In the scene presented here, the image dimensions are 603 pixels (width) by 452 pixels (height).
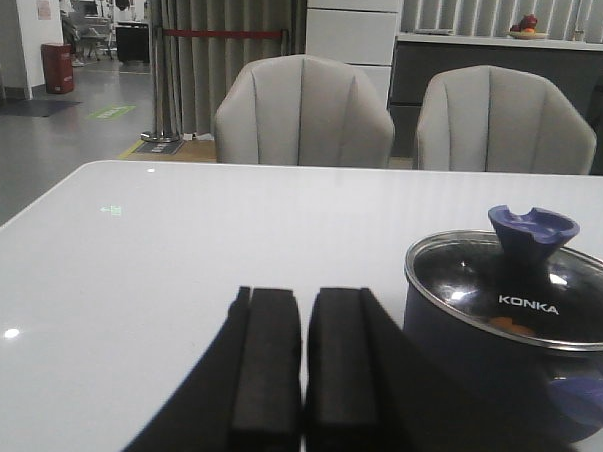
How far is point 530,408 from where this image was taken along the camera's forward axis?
1.059 feet

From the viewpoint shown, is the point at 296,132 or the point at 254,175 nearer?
the point at 254,175

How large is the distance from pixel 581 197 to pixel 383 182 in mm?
336

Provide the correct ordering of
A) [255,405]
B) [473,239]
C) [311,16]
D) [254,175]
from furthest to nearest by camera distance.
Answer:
[311,16], [254,175], [473,239], [255,405]

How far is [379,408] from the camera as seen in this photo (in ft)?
0.253

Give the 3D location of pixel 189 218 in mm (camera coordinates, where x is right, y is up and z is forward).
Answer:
(-153, 10, 673)

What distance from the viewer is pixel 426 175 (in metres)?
0.912

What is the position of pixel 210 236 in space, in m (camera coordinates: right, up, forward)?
(-0.115, -0.013, 0.624)

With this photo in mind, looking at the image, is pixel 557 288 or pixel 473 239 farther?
pixel 473 239

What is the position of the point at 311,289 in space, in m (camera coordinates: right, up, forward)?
(0.011, -0.067, 0.520)

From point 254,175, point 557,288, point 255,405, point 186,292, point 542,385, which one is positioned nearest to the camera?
point 255,405

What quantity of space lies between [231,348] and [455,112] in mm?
1346

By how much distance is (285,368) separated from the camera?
0.274ft

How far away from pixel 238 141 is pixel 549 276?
3.306ft

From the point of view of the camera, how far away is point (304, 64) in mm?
1362

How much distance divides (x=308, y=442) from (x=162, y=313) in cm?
40.8

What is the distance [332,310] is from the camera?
0.329ft

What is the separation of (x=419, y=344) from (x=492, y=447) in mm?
324

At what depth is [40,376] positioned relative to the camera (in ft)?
1.250

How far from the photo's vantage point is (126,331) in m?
0.437

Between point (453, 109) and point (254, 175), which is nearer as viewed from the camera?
point (254, 175)

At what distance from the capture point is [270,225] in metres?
0.666
